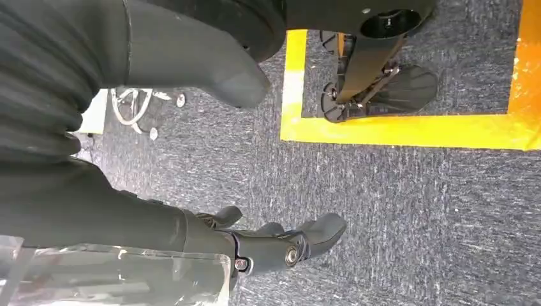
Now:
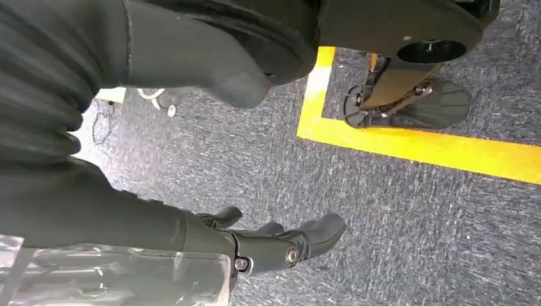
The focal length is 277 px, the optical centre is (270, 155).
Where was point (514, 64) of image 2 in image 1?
[469, 43]
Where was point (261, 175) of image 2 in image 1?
[251, 183]
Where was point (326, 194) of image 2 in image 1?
[317, 191]
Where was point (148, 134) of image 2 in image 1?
[133, 160]
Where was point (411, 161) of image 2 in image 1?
[392, 146]
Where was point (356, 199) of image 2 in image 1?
[346, 191]
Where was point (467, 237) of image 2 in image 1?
[456, 210]
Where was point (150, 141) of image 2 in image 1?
[135, 167]
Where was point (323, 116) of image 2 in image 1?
[303, 116]
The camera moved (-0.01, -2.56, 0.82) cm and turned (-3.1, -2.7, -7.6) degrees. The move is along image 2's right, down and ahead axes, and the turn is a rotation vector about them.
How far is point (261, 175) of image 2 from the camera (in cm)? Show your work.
In image 1: (251, 183)
Lens distortion: small
Corrected for the turn = (251, 183) rotated by (3.1, 2.7, 7.6) degrees = (262, 166)
Parallax in y = 166 - 175 = -9 px, too small to triangulate
Depth by eye ≈ 79.7 cm
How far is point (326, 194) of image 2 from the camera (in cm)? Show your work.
In image 1: (317, 191)
Lens distortion: small
Corrected for the turn = (317, 191) rotated by (3.1, 2.7, 7.6) degrees = (326, 183)
Parallax in y = 183 - 194 = -11 px
Pixels from centre = 183 - 155 = 28 px
Depth = (focal length · move down - pixels from centre · move ahead) / parallax = (277 · (-2.56) - 28 · 0.82) / (-11) = (-709.12 - 22.96) / (-11) = -732.08 / (-11) = 66.6 cm
